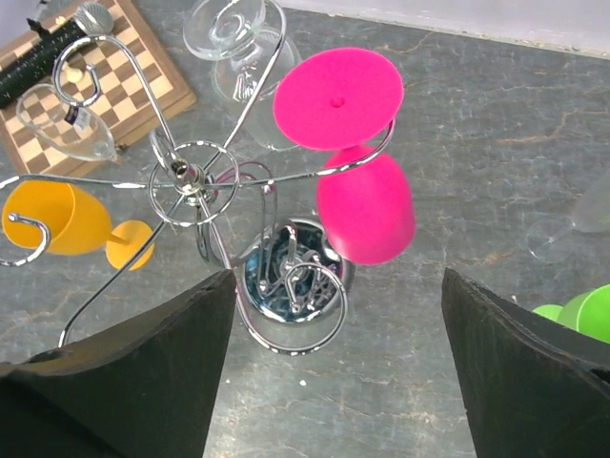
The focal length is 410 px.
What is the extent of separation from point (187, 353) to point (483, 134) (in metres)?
0.564

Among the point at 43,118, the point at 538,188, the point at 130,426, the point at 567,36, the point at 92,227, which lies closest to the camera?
the point at 130,426

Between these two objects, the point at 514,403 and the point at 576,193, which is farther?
the point at 576,193

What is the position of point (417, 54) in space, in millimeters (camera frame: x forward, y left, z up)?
(617, -174, 267)

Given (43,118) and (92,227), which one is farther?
(43,118)

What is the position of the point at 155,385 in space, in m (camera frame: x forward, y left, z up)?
(0.089, 0.031, -0.033)

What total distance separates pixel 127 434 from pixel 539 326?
86 mm

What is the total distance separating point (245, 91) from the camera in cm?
28.9

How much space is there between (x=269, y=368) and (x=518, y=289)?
33.3 cm

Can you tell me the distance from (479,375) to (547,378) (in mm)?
38

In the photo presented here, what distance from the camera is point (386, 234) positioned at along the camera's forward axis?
315mm

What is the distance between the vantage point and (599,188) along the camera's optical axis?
13.80 inches

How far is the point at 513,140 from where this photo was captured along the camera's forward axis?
0.553 metres

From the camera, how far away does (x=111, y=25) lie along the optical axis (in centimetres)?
68.8

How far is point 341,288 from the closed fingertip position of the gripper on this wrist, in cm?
38.8

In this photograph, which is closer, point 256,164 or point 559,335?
point 559,335

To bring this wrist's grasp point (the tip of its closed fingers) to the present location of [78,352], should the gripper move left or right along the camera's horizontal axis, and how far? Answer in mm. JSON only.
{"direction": "left", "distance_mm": 54}

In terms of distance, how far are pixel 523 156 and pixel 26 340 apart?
29.10 inches

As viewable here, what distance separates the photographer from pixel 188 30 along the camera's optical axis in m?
0.266

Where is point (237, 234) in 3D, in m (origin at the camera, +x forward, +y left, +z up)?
(0.591, 0.093, -0.007)

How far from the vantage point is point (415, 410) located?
0.486 meters

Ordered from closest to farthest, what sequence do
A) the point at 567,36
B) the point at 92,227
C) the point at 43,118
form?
the point at 92,227 < the point at 567,36 < the point at 43,118

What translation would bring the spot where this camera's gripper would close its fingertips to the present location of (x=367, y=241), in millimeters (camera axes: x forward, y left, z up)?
(170, -37, 8)

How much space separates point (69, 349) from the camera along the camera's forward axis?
0.276 ft

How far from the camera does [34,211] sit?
496 millimetres

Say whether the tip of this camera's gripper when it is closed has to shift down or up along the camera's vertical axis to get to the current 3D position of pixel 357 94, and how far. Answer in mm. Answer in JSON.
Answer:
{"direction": "up", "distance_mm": 94}

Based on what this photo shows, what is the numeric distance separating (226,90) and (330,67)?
8.7cm
